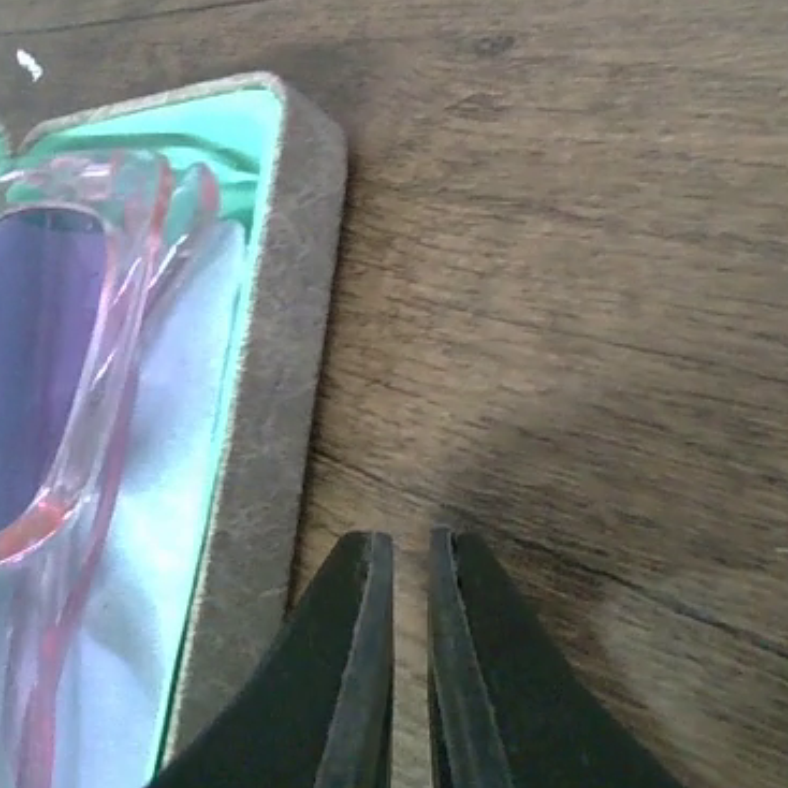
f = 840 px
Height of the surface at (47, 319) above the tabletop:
1.9 centimetres
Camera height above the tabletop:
9.3 centimetres
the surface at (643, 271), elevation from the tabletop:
0.0 centimetres
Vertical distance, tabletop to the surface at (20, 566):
1.5 centimetres
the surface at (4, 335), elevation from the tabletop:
2.3 centimetres
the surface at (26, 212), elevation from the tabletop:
2.3 centimetres
